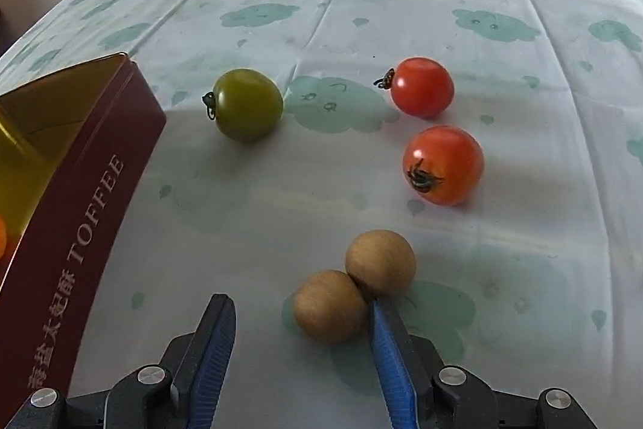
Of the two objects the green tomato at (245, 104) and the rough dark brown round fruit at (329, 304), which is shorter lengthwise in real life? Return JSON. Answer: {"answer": "rough dark brown round fruit"}
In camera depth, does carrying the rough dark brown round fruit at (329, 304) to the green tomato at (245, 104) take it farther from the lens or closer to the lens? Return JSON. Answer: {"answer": "farther"}
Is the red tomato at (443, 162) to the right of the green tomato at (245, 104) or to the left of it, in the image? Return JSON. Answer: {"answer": "right"}
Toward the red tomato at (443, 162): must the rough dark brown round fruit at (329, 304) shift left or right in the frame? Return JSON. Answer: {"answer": "right"}
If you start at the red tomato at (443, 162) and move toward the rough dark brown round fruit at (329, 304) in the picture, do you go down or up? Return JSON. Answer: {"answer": "down"}
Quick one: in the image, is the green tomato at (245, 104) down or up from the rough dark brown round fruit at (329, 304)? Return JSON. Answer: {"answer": "up"}
